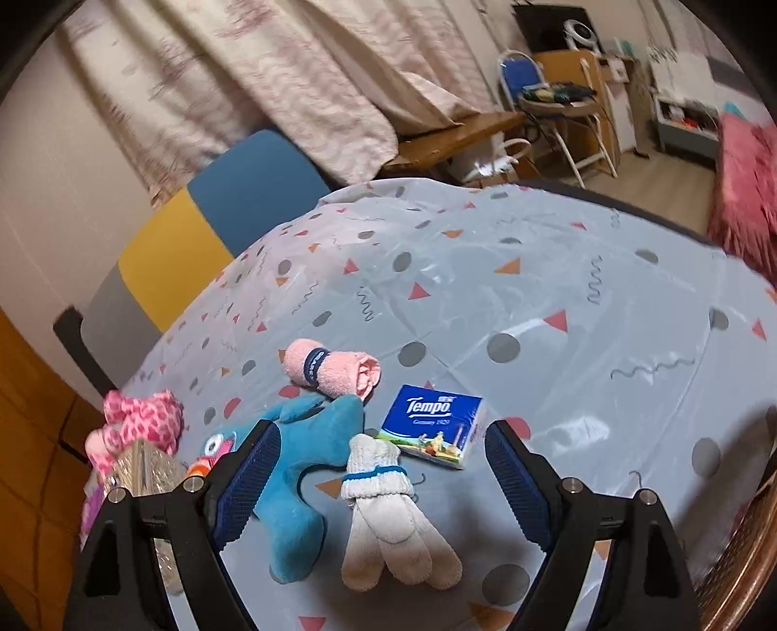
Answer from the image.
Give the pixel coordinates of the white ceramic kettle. Not visible.
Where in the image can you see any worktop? <484, 291>
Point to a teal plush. <310, 457>
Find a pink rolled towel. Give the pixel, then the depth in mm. <335, 372>, 281 mm
